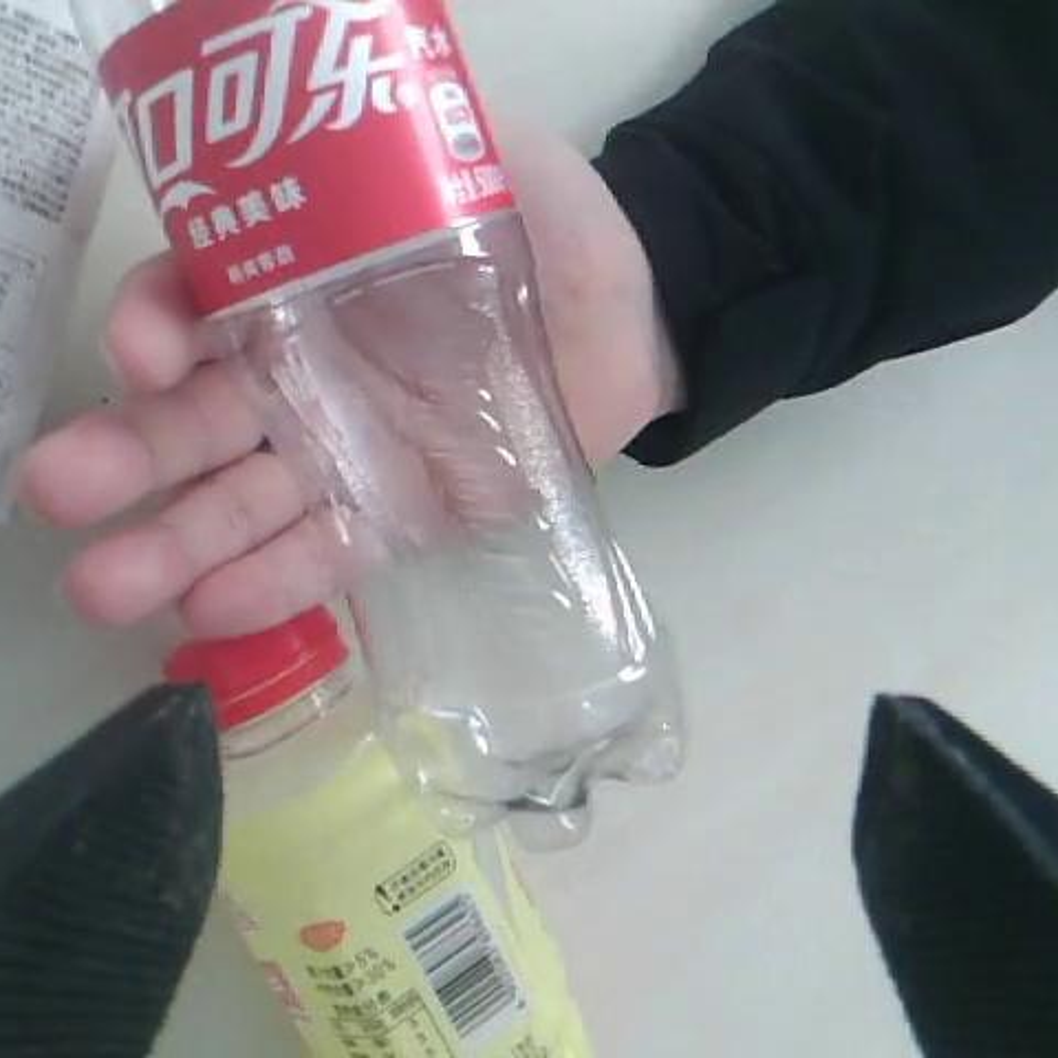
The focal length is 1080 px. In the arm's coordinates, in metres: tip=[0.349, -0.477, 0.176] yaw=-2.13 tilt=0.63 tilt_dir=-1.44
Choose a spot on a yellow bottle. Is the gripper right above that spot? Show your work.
Yellow bottle: pixel (397, 935)
Going straight down, the gripper lands at: (232, 633)
Offset right in the image ~ 0.034 m
Offset up in the image ~ -0.068 m
Image right, in the arm's axes = (cos(yaw), sin(yaw)) = (cos(-2.13), sin(-2.13)) = (-0.531, -0.848)
Image up, in the arm's axes = (-sin(yaw), cos(yaw)) = (0.848, -0.531)
Move = offset right * image right + offset up * image up = 0.034 * (-0.531, -0.848) + (-0.068) * (0.848, -0.531) = (-0.076, 0.007) m
Goal = tip + move = (0.349, -0.477) + (-0.076, 0.007) = (0.273, -0.470) m
Length of the move = sqrt((-0.076)**2 + 0.007**2) = 0.076 m
Lined up (within 0.02 m)? 0.076 >= 0.02, so no
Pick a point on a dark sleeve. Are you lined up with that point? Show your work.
Dark sleeve: pixel (878, 177)
Going straight down, the gripper lands at: (232, 633)
Offset right in the image ~ 0.162 m
Offset up in the image ~ 0.119 m
Image right, in the arm's axes = (cos(yaw), sin(yaw)) = (cos(-2.13), sin(-2.13)) = (-0.531, -0.848)
Image up, in the arm's axes = (-sin(yaw), cos(yaw)) = (0.848, -0.531)
Move = offset right * image right + offset up * image up = 0.162 * (-0.531, -0.848) + 0.119 * (0.848, -0.531) = (0.015, -0.201) m
Goal = tip + move = (0.349, -0.477) + (0.015, -0.201) = (0.364, -0.678) m
Length of the move = sqrt(0.015**2 + (-0.201)**2) = 0.202 m
Lined up (within 0.02 m)? 0.202 >= 0.02, so no
